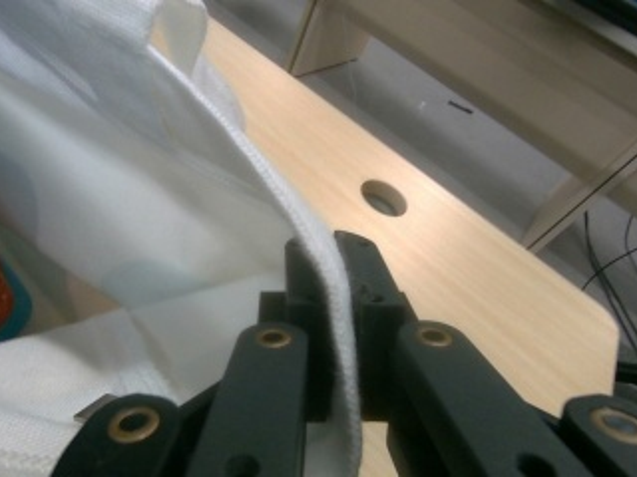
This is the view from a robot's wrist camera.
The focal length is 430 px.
Please tell me whether pixel column 588, row 336 or pixel column 472, row 60 is farther from the camera.
=> Pixel column 472, row 60
Looking at this photo, is pixel column 476, row 140 or pixel column 403, row 416 farther from where the picture was taken?
=> Pixel column 476, row 140
I need to know: is pixel column 456, row 88 nearer the camera than pixel column 253, row 64 is?
=> No
Pixel column 588, row 336 and pixel column 472, row 60: distance, in m?
=> 1.35 m
Looking at this photo, what's the depth of pixel column 411, row 92, in m?
=> 2.33 m
